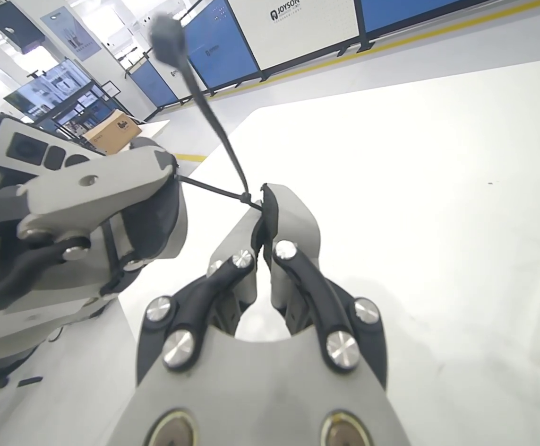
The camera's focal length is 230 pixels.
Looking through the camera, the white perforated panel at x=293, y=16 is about 194cm away.
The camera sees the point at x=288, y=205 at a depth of 10cm.
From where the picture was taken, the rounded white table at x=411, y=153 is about 27cm away.
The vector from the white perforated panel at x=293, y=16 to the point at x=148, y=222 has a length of 279cm.
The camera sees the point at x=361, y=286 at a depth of 22cm.
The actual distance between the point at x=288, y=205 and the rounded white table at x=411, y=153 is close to 26cm.
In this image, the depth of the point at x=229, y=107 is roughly 258cm.
